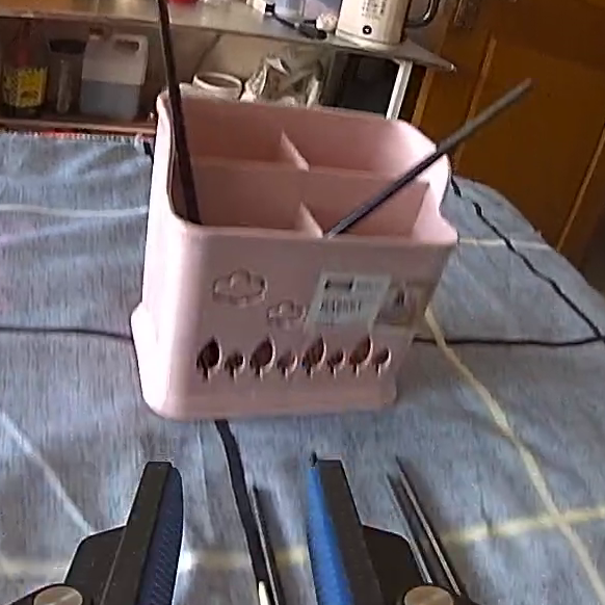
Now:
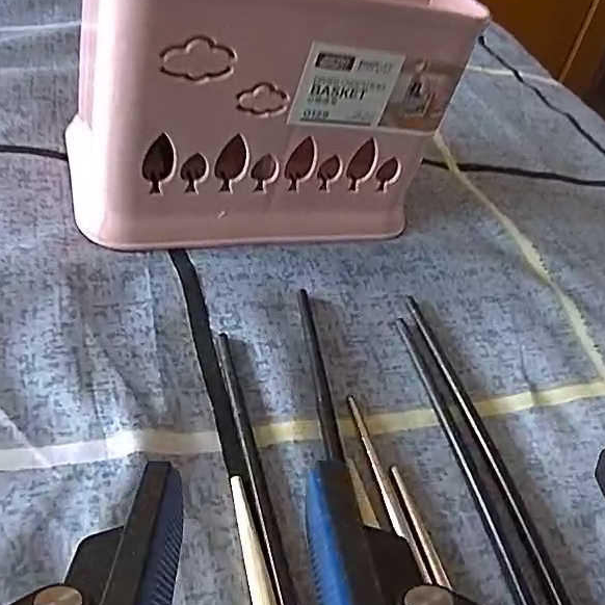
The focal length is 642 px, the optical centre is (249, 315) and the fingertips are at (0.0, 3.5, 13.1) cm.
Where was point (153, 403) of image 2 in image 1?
[205, 534]
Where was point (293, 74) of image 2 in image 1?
[308, 294]
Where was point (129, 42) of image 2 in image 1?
[190, 276]
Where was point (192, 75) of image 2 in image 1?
[234, 297]
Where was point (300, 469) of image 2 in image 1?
[309, 576]
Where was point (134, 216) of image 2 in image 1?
[189, 396]
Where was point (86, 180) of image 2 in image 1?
[152, 366]
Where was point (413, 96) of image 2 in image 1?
[398, 304]
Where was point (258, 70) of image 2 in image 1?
[282, 292]
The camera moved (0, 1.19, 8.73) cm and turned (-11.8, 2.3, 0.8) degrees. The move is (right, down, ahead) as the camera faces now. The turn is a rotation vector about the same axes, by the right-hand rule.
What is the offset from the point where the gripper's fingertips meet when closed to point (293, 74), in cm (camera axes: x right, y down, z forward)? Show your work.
In image 1: (308, 294)
Lens distortion: too large to triangulate
Depth by eye ≈ 21.2 cm
Right of the camera ≈ 1.5 cm
Down from the camera ≈ -8.4 cm
From the fingertips = (right, down, depth) - fingertips = (1.5, -8.4, 21.2) - (0.0, 3.5, 13.1) = (1.5, -11.9, 8.1) cm
Between the fingers? no
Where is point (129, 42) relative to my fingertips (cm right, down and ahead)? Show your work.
In image 1: (190, 276)
Lens distortion: too large to triangulate
Depth by eye ≈ 18.8 cm
Right of the camera ≈ -3.8 cm
Down from the camera ≈ -8.7 cm
From the fingertips = (right, down, depth) - fingertips = (-3.8, -8.7, 18.8) - (0.0, 3.5, 13.1) = (-3.8, -12.2, 5.7) cm
Between the fingers? no
